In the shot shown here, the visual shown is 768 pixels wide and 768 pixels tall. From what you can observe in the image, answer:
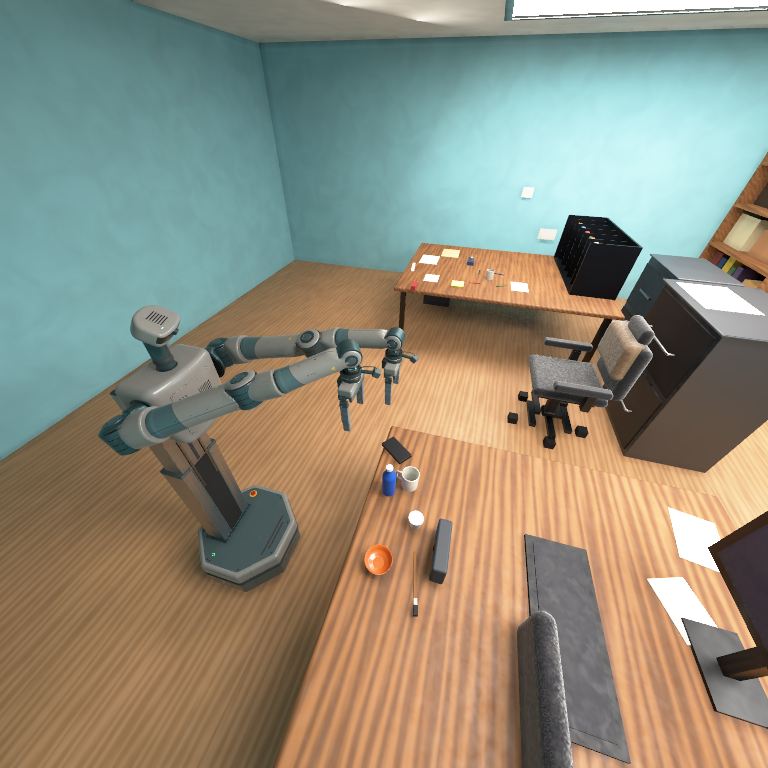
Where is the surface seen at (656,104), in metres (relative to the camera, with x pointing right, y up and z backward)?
(3.295, 3.380, -3.774)

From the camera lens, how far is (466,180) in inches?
186.99

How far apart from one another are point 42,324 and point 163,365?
107.37 inches

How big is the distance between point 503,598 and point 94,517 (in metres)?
2.738

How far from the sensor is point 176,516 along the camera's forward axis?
2251 millimetres

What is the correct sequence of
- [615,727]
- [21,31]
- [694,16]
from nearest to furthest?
[615,727], [21,31], [694,16]

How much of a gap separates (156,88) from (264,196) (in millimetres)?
1937

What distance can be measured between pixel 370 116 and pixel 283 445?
15.994 ft

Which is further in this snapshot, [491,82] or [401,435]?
[491,82]

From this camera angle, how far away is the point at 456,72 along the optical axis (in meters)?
4.059

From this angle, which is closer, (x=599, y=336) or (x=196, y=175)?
(x=599, y=336)

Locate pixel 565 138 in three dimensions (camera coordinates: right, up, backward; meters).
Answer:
(2.426, 3.282, -4.171)

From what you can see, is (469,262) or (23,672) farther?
(469,262)

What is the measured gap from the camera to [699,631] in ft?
3.865

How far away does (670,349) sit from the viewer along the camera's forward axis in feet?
7.742

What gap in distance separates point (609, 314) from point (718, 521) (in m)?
2.234

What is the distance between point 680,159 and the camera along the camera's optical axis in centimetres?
400.7

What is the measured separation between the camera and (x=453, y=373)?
3.576 metres

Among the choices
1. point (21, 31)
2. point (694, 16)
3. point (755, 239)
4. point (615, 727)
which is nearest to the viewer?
point (615, 727)

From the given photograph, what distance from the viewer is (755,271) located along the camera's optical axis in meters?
3.879

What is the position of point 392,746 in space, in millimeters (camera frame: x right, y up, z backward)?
(26, -1115, -960)

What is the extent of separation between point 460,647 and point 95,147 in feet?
14.911

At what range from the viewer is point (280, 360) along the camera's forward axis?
371.2cm
